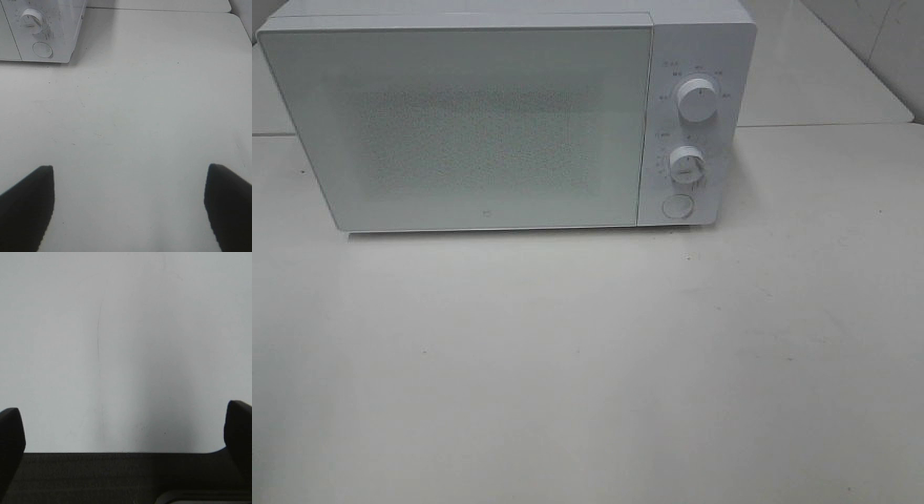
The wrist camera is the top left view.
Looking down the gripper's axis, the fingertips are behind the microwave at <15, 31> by 15.4 in.
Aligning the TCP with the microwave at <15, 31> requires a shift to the left.
